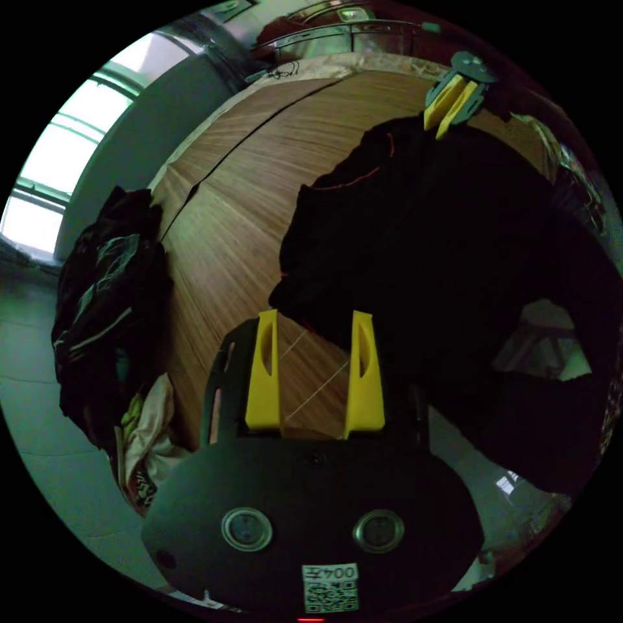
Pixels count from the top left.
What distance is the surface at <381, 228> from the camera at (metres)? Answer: 0.237 meters
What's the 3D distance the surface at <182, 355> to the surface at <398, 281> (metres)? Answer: 0.463 meters
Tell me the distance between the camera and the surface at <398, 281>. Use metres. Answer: 0.221 meters
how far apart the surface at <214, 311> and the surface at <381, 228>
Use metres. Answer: 0.334 meters
